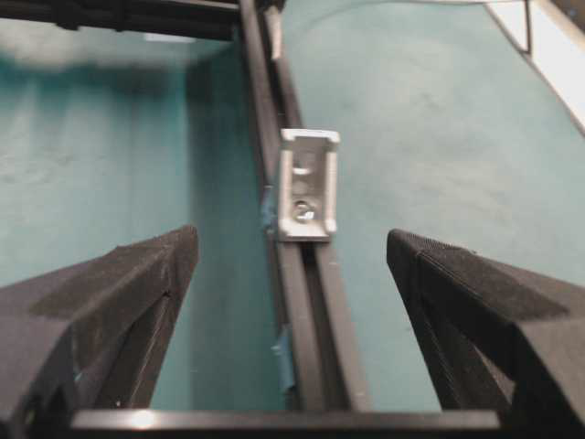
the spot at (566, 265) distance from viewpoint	26.5 cm
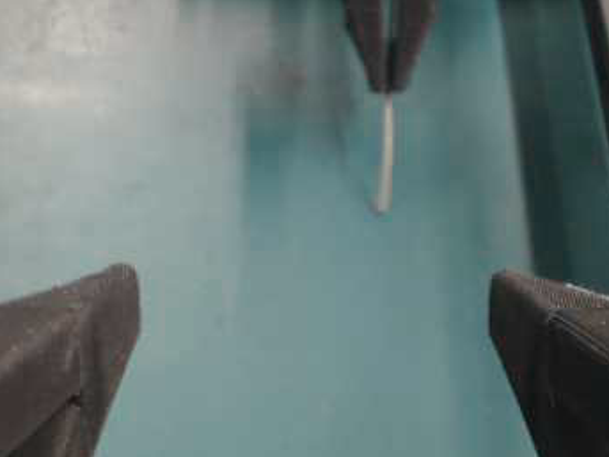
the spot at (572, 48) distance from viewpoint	44.8 cm
